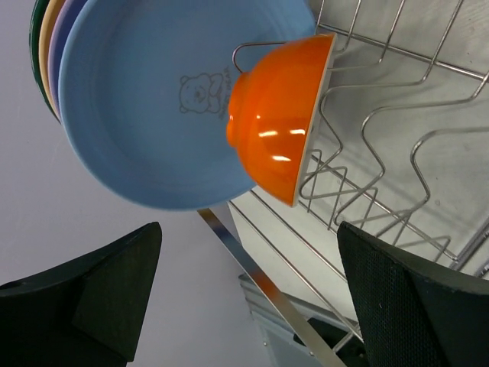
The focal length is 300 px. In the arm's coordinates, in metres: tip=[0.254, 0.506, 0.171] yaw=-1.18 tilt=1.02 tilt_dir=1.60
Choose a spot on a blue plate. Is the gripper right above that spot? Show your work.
Blue plate: pixel (148, 74)
Where the gripper would land: (418, 153)
Error right in the picture ≈ -0.120 m
Error up in the picture ≈ 0.050 m
Picture right, in the arm's axes = (cos(yaw), sin(yaw)) = (cos(-1.18), sin(-1.18)) = (0.381, -0.925)
Picture up, in the arm's axes = (-sin(yaw), cos(yaw)) = (0.925, 0.381)
Move = error right * picture right + error up * picture up = -0.120 * (0.381, -0.925) + 0.050 * (0.925, 0.381) = (0.001, 0.130) m
Target = tip + move = (0.254, 0.506) + (0.001, 0.130) = (0.255, 0.636) m
Distance to move = sqrt(0.001^2 + 0.130^2) = 0.130 m
Lined up (within 0.02 m)? 0.130 >= 0.02, so no
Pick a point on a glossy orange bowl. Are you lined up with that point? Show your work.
Glossy orange bowl: pixel (273, 101)
Where the gripper would land: (418, 153)
Error right in the picture ≈ -0.034 m
Error up in the picture ≈ 0.046 m
Picture right, in the arm's axes = (cos(yaw), sin(yaw)) = (cos(-1.18), sin(-1.18)) = (0.381, -0.925)
Picture up, in the arm's axes = (-sin(yaw), cos(yaw)) = (0.925, 0.381)
Move = error right * picture right + error up * picture up = -0.034 * (0.381, -0.925) + 0.046 * (0.925, 0.381) = (0.030, 0.049) m
Target = tip + move = (0.254, 0.506) + (0.030, 0.049) = (0.284, 0.555) m
Distance to move = sqrt(0.030^2 + 0.049^2) = 0.057 m
Lined up (within 0.02 m)? 0.057 >= 0.02, so no
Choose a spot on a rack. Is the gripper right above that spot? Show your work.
Rack: pixel (413, 131)
Where the gripper would land: (418, 153)
Error right in the picture ≈ -0.009 m
Error up in the picture ≈ 0.013 m
Picture right, in the arm's axes = (cos(yaw), sin(yaw)) = (cos(-1.18), sin(-1.18)) = (0.381, -0.925)
Picture up, in the arm's axes = (-sin(yaw), cos(yaw)) = (0.925, 0.381)
Move = error right * picture right + error up * picture up = -0.009 * (0.381, -0.925) + 0.013 * (0.925, 0.381) = (0.009, 0.013) m
Target = tip + move = (0.254, 0.506) + (0.009, 0.013) = (0.263, 0.519) m
Distance to move = sqrt(0.009^2 + 0.013^2) = 0.016 m
Lined up (within 0.02 m)? 0.016 < 0.02, so yes
